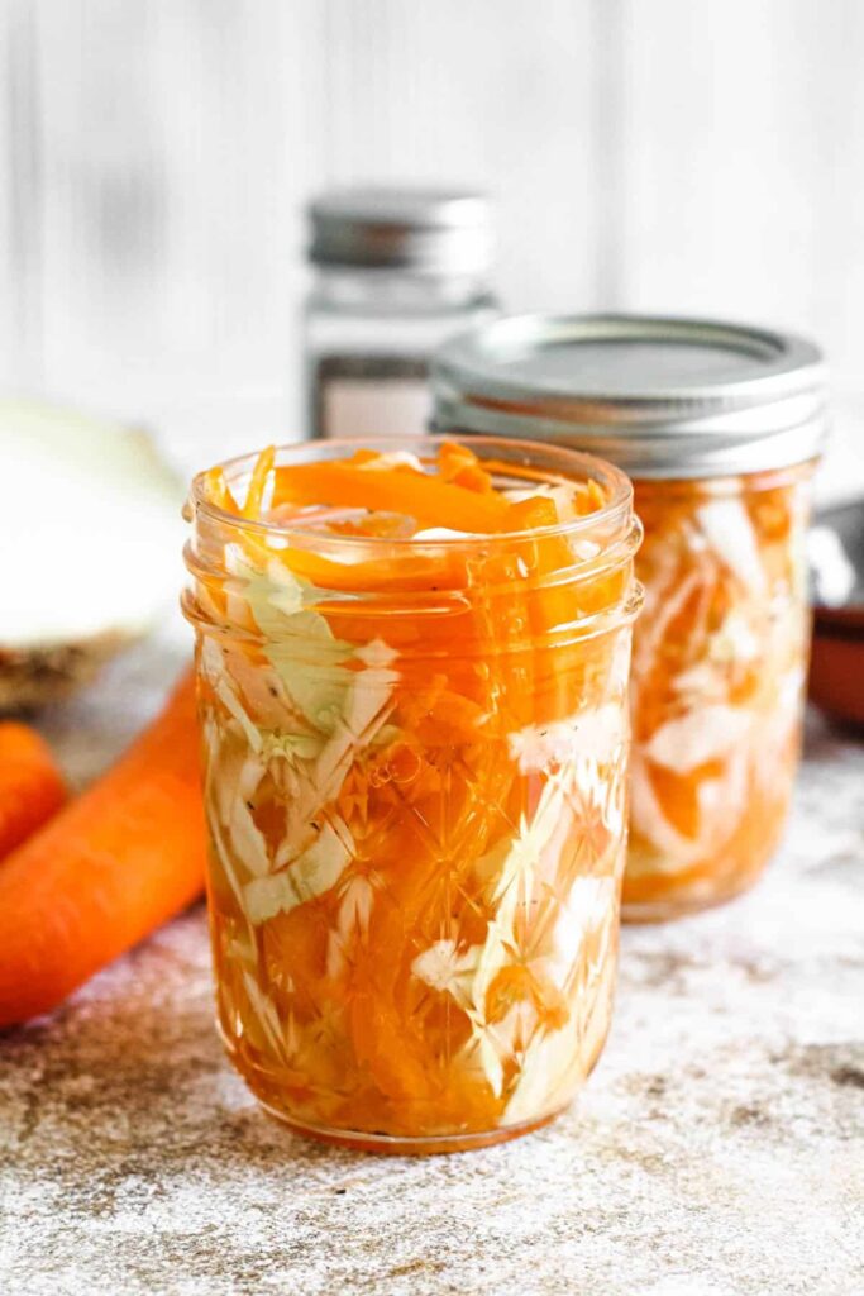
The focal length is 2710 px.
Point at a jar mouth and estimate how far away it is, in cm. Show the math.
Location: (425, 446)
Endpoints: (192, 496), (631, 485)
Apparent size = sqrt((631 - 192)**2 + (496 - 485)**2) = 439 px
Actual size ~ 6.7 cm
Distance from the camera = focal length * actual size / apparent size = 2710 * 6.7 / 439 = 41.4 cm
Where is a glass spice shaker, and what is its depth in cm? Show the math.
Location: (387, 304)
Endpoints: (340, 436), (429, 190)
Apparent size = sqrt((429 - 340)**2 + (436 - 190)**2) = 262 px
Actual size ~ 6.1 cm
Distance from the camera = focal length * actual size / apparent size = 2710 * 6.1 / 262 = 63.1 cm
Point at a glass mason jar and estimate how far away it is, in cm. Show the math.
Location: (413, 803)
Endpoints: (413, 444), (413, 1149)
Apparent size = 1149 - 444 = 705 px
Actual size ~ 10.2 cm
Distance from the camera = focal length * actual size / apparent size = 2710 * 10.2 / 705 = 39.2 cm
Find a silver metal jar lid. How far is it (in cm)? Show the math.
Location: (638, 389)
Endpoints: (432, 373), (824, 409)
Apparent size = sqrt((824 - 432)**2 + (409 - 373)**2) = 394 px
Actual size ~ 6.7 cm
Distance from the camera = focal length * actual size / apparent size = 2710 * 6.7 / 394 = 46.1 cm
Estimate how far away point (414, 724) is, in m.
0.381
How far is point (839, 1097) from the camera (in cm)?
42.0
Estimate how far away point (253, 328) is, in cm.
82.1
